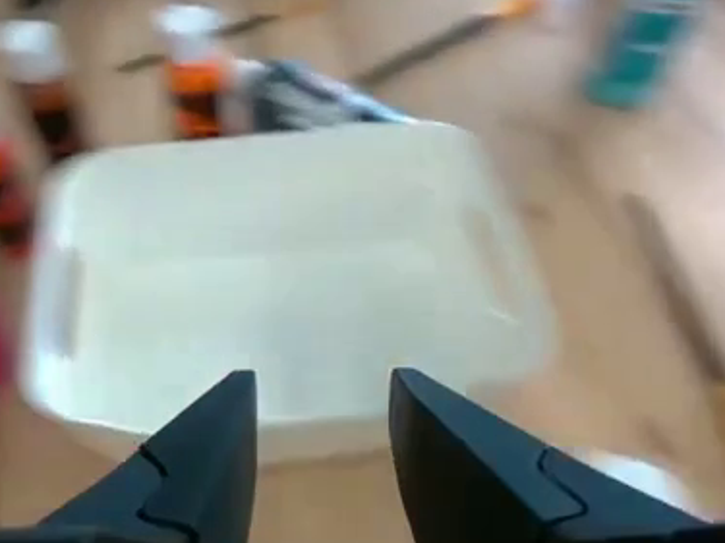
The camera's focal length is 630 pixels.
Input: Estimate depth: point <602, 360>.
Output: Point <602, 360> lies at roughly 33.4 cm from the camera.
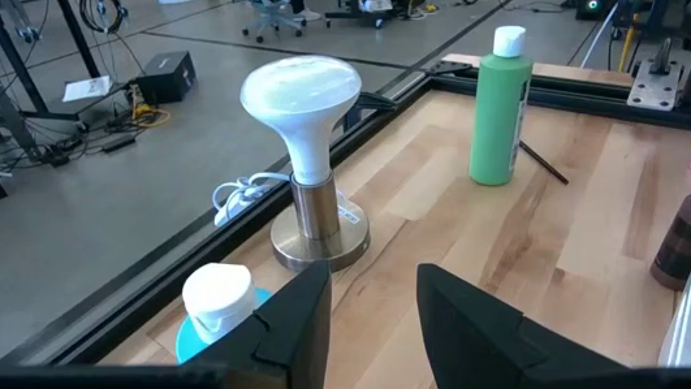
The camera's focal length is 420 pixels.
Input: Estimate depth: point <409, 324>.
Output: Point <409, 324> lies at roughly 33.4 cm from the camera.
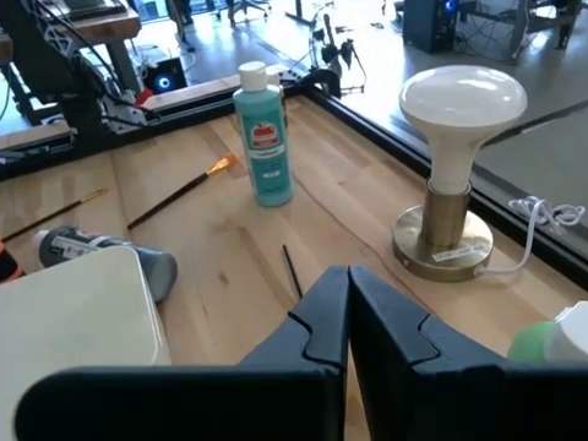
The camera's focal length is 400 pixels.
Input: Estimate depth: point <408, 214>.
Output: Point <408, 214> lies at roughly 42.1 cm from the camera.
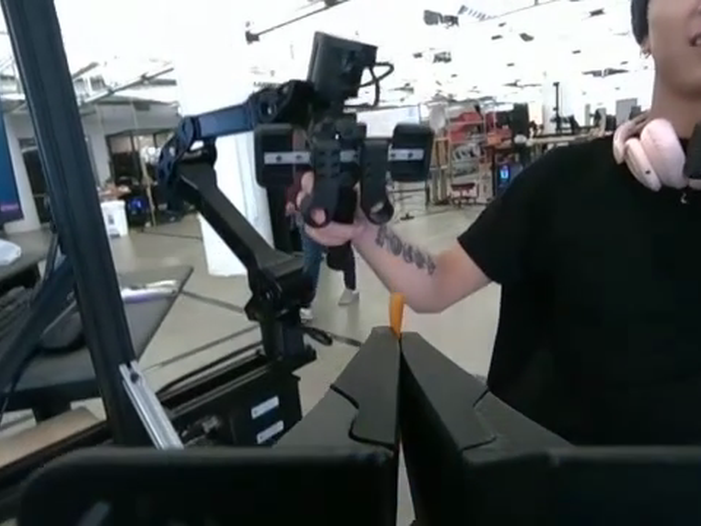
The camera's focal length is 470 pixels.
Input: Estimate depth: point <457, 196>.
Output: Point <457, 196> lies at roughly 526.9 cm from the camera.
